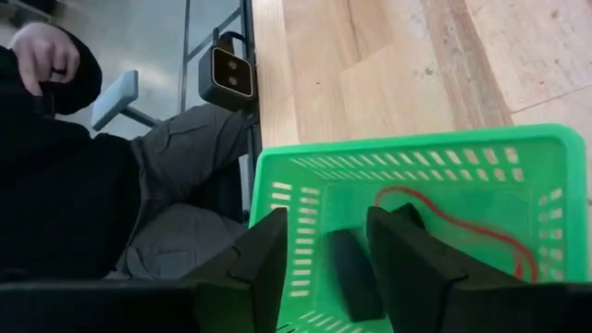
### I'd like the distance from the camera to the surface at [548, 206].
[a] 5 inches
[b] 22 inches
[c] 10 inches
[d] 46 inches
a

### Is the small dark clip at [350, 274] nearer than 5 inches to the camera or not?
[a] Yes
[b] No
b

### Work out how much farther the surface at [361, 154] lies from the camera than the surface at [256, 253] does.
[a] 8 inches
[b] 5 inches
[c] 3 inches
c

